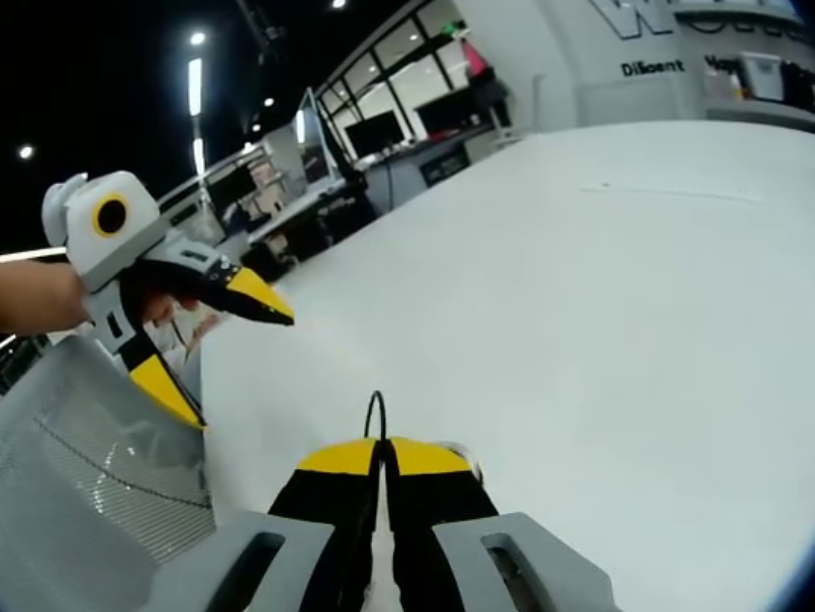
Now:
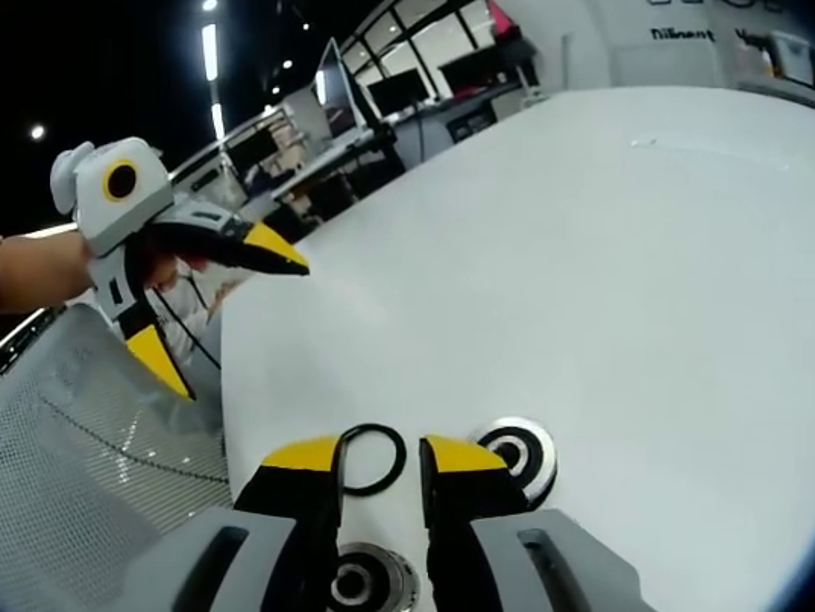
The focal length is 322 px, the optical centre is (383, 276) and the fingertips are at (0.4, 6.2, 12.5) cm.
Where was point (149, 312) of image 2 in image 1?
[150, 344]
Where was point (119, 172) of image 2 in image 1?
[108, 207]
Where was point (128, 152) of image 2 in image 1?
[118, 187]
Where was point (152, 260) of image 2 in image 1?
[144, 296]
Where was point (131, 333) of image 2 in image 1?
[134, 364]
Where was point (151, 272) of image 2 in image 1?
[144, 308]
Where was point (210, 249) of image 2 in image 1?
[200, 292]
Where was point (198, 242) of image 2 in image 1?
[188, 289]
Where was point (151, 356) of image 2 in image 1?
[156, 385]
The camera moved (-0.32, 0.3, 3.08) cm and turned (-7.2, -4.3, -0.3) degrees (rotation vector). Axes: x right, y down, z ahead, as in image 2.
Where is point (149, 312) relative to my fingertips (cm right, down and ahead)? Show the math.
In image 1: (150, 344)
Lens distortion: too large to triangulate
Depth by eye ≈ 14.9 cm
Right of the camera ≈ -13.5 cm
Down from the camera ≈ 2.0 cm
Offset = (right, down, depth) - fingertips = (-13.5, 2.0, 14.9) - (0.4, 6.2, 12.5) = (-13.9, -4.2, 2.4) cm
Is that point where the fingertips would close? no
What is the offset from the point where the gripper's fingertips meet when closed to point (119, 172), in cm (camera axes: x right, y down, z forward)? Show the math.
In image 1: (108, 207)
Lens distortion: too large to triangulate
Depth by eye ≈ 15.3 cm
Right of the camera ≈ -17.8 cm
Down from the camera ≈ -7.0 cm
Offset = (right, down, depth) - fingertips = (-17.8, -7.0, 15.3) - (0.4, 6.2, 12.5) = (-18.2, -13.2, 2.8) cm
Is that point where the fingertips would close? no
